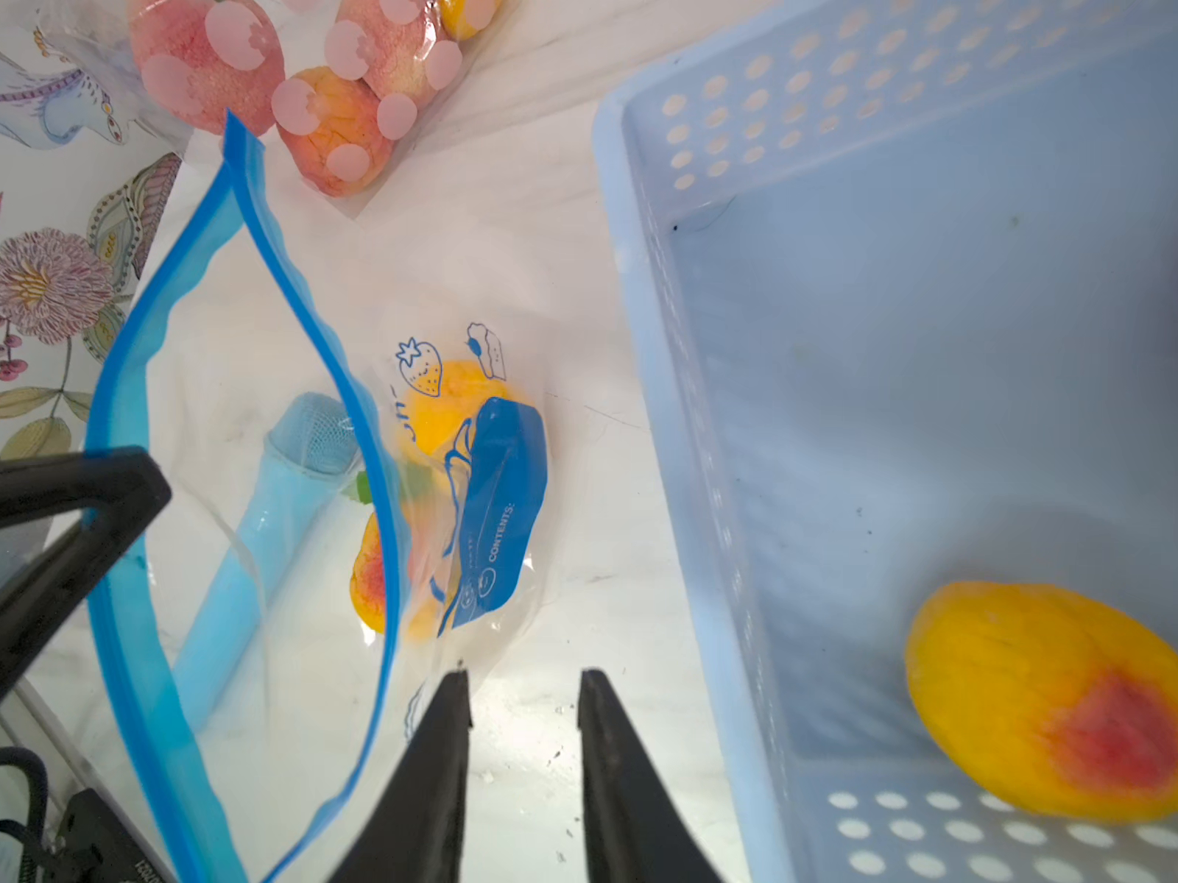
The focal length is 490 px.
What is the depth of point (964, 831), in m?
0.148
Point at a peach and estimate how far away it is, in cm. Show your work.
Pixel: (327, 126)
Edge pixels: (291, 153), (379, 103)
Size in the image = √((379 - 291)² + (153 - 103)²) = 101 px
Physical size ≈ 5.6 cm
Depth = focal length · physical size / size in the image = 490 · 5.6 / 101 = 27.2 cm
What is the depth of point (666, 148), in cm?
19.9
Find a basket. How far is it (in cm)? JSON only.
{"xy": [927, 197], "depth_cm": 20.1}
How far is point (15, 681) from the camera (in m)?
0.119
